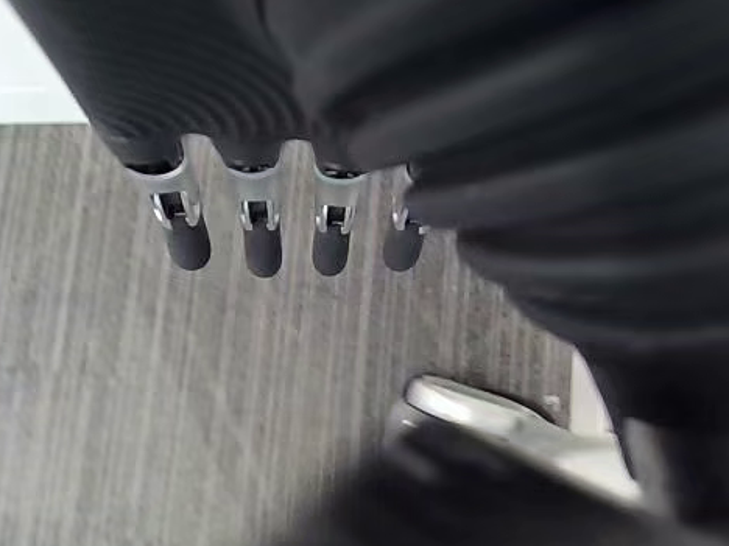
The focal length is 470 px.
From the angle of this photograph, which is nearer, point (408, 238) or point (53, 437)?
point (408, 238)

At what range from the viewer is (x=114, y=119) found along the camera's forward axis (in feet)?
0.27

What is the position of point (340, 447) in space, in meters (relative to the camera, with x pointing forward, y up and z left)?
(0.536, -0.200, 0.028)

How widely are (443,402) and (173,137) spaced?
46.3 cm

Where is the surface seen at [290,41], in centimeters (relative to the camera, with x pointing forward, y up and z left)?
(6.2, 3.0, 1.0)

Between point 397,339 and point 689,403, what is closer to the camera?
point 689,403

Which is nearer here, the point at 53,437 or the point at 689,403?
the point at 689,403

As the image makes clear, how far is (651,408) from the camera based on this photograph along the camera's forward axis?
0.270 ft

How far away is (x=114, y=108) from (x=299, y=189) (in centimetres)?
50.5

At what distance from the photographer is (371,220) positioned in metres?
0.56

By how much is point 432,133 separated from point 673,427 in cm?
6.6

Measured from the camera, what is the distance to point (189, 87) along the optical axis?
0.07m

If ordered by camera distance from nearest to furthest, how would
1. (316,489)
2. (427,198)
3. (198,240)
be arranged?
(427,198) < (198,240) < (316,489)

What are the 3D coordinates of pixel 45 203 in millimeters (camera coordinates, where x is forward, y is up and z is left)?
(581, 88, 400)

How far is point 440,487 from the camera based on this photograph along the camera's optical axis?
102 mm

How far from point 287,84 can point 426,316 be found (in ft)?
1.61

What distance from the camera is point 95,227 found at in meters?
0.58

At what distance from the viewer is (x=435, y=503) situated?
0.10m

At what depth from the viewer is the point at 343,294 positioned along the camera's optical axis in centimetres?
55.6

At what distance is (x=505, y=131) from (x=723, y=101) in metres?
0.02

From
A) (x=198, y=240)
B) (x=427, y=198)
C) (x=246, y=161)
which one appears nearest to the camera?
(x=427, y=198)

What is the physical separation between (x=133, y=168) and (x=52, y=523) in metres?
0.61

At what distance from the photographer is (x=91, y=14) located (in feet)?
0.20
